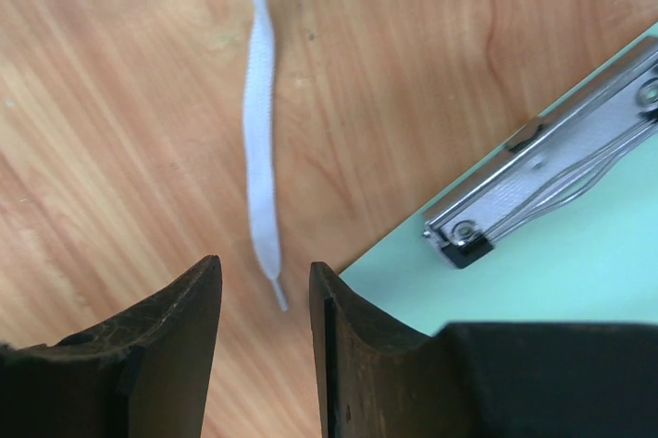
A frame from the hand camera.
Query: Tapping the silver clip on its left edge sends it which way, away from the centre or toward the centre of the image?
(A) away from the centre
(B) toward the centre
Result: (A)
Query: Bucketing x into two bins where bin 0 is the left half, which does the silver clip fall in, column 1 or column 0?
(A) column 1
(B) column 0
Result: (A)
Query: Suppose you stand behind the camera facing the same way. Which shoulder, left or right, is the mint-green clipboard at [581, 267] closer to?
(A) right
(B) left
Result: (A)
